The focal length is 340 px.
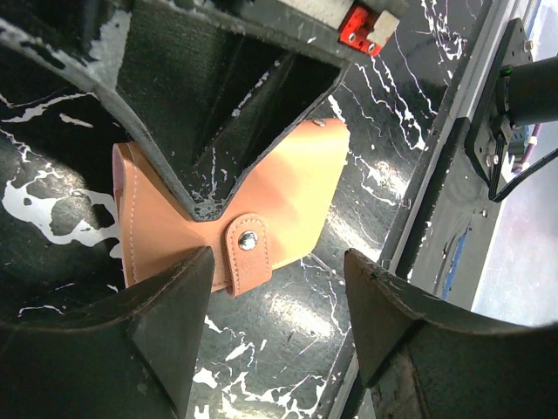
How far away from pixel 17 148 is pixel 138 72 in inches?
3.01

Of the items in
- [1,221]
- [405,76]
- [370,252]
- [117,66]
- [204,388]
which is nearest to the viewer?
[117,66]

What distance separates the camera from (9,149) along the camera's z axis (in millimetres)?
117

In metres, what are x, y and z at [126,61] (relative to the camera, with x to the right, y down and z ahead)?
(-0.032, -0.032, 0.071)

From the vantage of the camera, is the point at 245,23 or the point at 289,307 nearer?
the point at 245,23

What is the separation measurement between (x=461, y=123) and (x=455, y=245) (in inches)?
4.70

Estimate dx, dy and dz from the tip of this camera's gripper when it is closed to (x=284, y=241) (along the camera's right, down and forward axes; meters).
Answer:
(0.004, -0.005, 0.025)

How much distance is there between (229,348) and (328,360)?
0.257 ft

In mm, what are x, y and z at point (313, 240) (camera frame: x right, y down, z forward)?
(18, 15, 190)

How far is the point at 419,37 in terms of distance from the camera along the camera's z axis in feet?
0.91

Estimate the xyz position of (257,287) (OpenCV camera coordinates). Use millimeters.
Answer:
(-12, 41, 185)

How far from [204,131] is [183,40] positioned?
0.03 metres

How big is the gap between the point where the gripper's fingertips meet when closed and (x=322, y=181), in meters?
0.04

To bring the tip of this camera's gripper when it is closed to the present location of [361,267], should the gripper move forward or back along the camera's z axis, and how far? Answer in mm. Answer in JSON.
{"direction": "back", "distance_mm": 30}

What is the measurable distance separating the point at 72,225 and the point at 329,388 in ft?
0.60

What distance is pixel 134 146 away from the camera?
0.345 ft

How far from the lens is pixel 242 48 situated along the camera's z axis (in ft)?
0.28

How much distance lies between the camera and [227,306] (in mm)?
173

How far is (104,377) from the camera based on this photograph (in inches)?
2.39

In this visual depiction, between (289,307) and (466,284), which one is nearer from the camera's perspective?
(289,307)

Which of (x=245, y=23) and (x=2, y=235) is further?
(x=2, y=235)

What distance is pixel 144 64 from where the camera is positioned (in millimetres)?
73

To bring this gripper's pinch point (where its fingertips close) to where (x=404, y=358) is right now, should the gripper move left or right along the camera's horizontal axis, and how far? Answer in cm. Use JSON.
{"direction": "right", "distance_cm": 3.1}

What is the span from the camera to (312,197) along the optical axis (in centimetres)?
16.7

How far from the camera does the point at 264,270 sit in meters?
0.17

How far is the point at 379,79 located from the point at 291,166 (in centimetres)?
14.1

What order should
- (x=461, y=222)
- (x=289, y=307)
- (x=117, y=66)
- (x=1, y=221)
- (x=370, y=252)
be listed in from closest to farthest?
1. (x=117, y=66)
2. (x=1, y=221)
3. (x=289, y=307)
4. (x=370, y=252)
5. (x=461, y=222)
